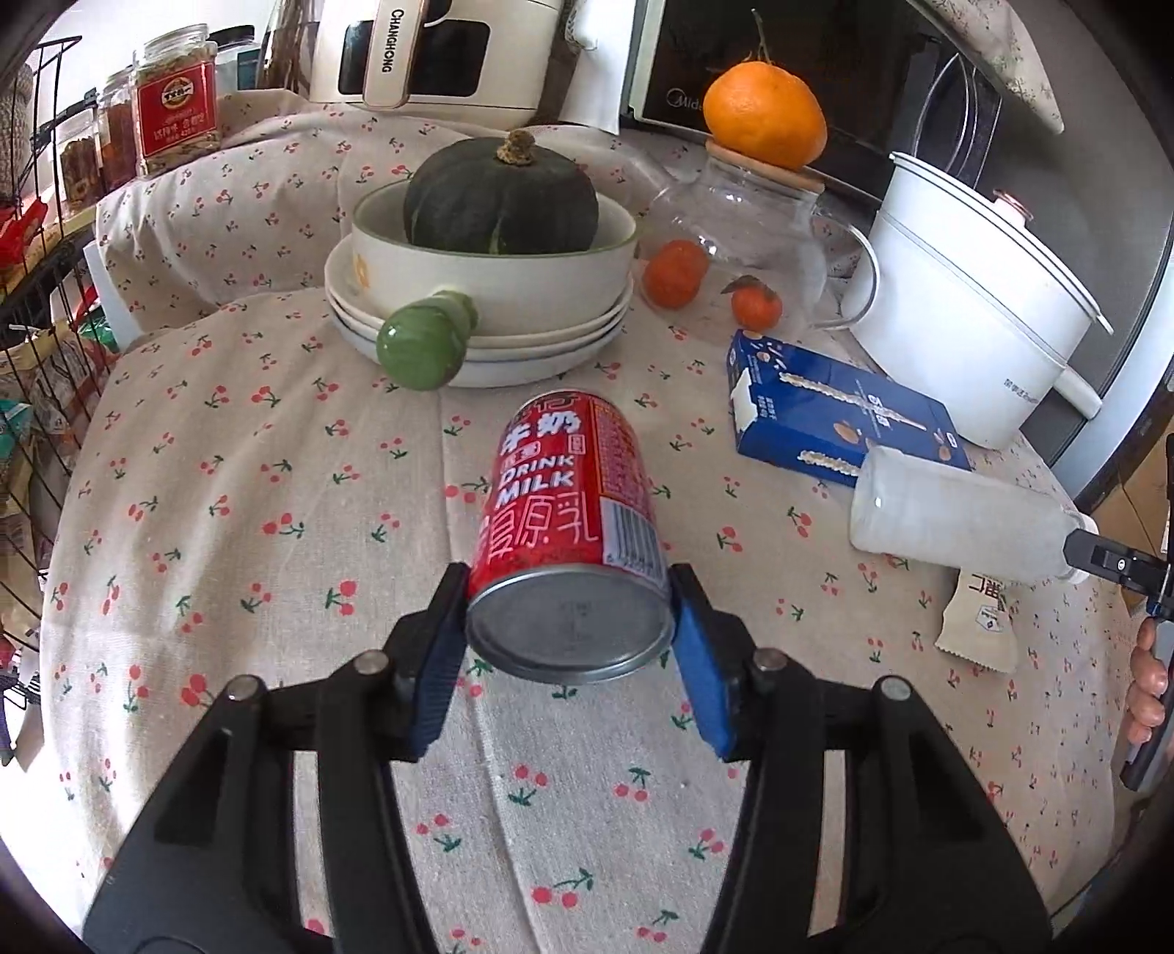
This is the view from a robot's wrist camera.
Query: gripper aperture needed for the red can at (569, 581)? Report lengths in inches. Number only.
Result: 1.7
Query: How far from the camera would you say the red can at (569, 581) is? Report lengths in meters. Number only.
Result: 0.092
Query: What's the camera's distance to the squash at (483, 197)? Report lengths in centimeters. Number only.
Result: 17.0
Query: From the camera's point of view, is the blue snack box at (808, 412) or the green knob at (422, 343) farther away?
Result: blue snack box
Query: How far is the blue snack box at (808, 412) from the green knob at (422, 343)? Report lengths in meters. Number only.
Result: 0.190
